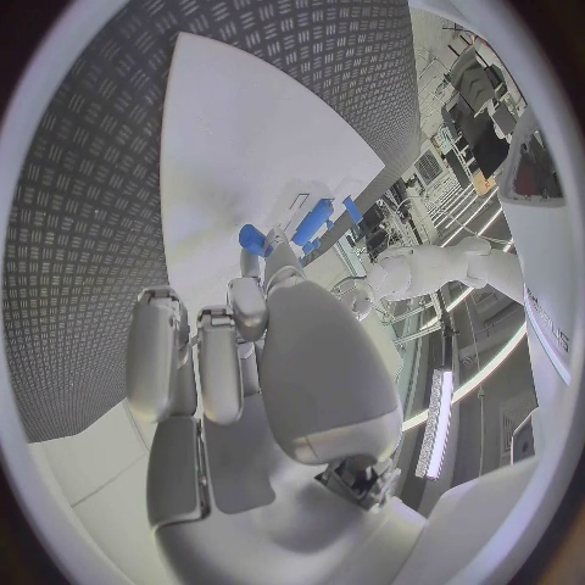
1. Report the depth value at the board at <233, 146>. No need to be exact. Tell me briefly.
Roughly 8cm.
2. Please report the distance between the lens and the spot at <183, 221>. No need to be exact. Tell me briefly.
Roughly 9cm from the viewpoint.
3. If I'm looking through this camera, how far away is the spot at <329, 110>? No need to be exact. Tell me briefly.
Close to 9cm.
